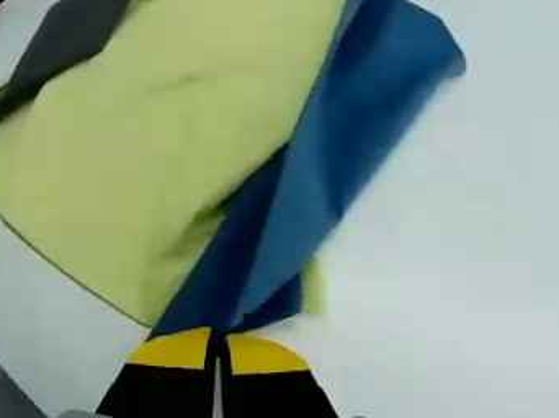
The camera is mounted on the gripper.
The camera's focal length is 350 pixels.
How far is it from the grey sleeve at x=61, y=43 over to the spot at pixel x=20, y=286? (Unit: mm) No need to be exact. 218 mm
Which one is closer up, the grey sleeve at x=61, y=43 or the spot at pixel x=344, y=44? the spot at pixel x=344, y=44
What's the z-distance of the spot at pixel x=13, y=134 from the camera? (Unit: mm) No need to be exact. 203 mm
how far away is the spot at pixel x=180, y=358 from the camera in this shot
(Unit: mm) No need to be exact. 87 mm
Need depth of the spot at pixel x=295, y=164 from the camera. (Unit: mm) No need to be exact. 151 mm
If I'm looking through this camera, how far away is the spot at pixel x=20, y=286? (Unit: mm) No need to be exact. 148 mm
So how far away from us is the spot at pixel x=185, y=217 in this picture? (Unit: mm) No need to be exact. 164 mm
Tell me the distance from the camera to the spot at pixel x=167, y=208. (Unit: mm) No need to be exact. 166 mm
